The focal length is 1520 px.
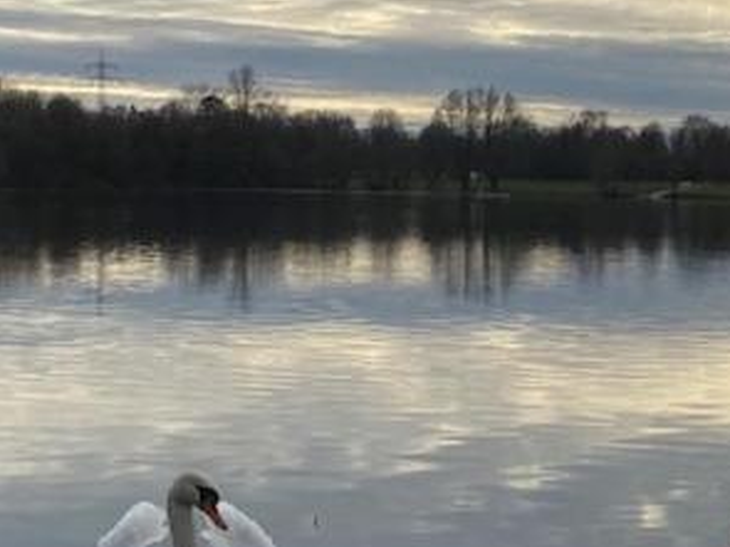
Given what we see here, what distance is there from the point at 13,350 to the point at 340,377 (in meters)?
4.89

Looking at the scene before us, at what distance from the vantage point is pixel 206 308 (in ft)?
88.0

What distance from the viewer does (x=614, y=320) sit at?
83.8 ft

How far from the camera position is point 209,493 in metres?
8.37

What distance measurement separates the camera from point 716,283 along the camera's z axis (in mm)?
34207

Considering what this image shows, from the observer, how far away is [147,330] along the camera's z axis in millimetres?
23340

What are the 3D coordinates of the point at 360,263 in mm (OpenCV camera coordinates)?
(-116, -253, 39439)

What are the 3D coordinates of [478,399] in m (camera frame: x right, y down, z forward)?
(1.27, 1.41, 16.91)

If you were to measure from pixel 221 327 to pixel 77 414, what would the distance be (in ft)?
26.1

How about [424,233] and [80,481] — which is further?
[424,233]

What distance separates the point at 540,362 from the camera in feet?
66.0

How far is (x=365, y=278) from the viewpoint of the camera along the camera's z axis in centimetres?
3434

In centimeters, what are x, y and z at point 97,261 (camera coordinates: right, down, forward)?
(-660, -31, 3861)

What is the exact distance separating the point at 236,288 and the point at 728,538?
21.0 meters

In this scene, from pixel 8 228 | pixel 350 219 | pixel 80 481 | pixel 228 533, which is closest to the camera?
pixel 228 533

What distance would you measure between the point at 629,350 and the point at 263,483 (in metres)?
9.96

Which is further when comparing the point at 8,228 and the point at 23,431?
the point at 8,228

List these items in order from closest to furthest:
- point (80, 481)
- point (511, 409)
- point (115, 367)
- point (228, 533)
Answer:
point (228, 533)
point (80, 481)
point (511, 409)
point (115, 367)

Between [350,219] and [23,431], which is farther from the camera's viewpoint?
[350,219]

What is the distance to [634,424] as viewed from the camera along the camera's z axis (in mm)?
15362

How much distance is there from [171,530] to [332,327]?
15.6m

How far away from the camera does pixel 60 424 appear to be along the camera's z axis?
599 inches

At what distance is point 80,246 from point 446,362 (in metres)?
27.2
